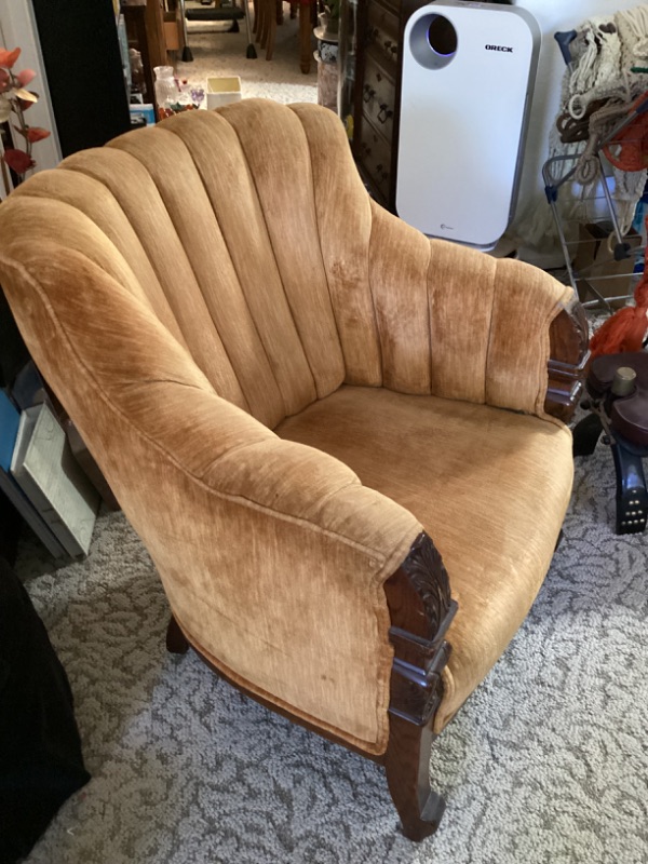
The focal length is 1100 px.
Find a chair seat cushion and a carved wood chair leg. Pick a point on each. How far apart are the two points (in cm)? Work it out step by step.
Chair seat cushion: at (459, 502), depth ≈ 191.7 cm
Carved wood chair leg: at (413, 778), depth ≈ 180.0 cm
Gap across the image ≈ 45.3 cm
Depth gap = 191.7 - 180.0 = 11.7 cm
Straight-line distance = √(gap across the image² + depth gap²) = √(45.3² + 11.7²) = 46.8 cm
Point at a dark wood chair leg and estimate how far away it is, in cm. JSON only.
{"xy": [417, 683], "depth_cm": 163.6}
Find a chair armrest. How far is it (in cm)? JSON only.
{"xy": [469, 321], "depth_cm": 209.2}
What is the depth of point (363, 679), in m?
1.686
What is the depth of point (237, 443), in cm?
163.3
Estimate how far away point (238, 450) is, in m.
1.623
